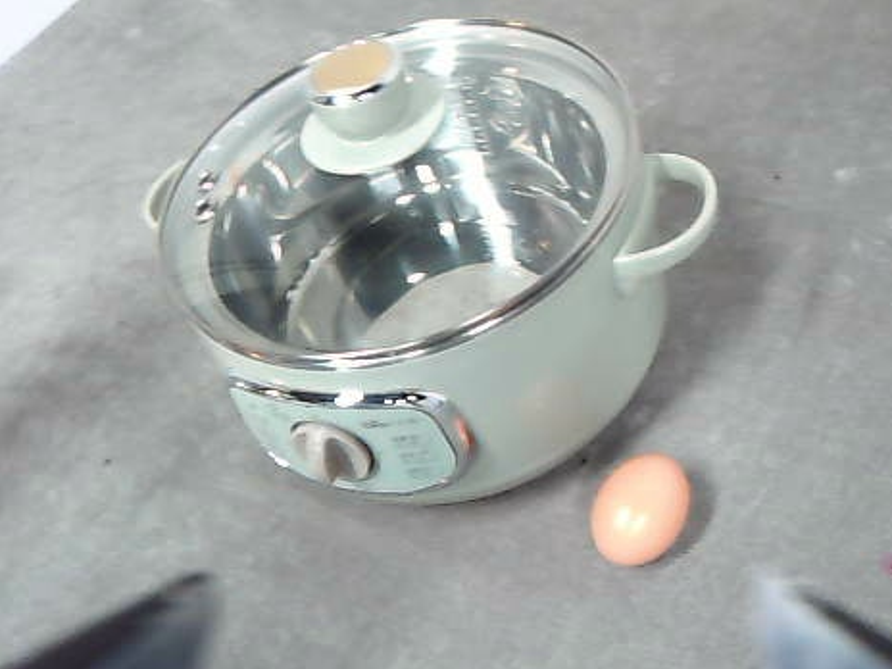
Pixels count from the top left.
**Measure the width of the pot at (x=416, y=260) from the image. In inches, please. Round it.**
The pot at (x=416, y=260): about 10 in.

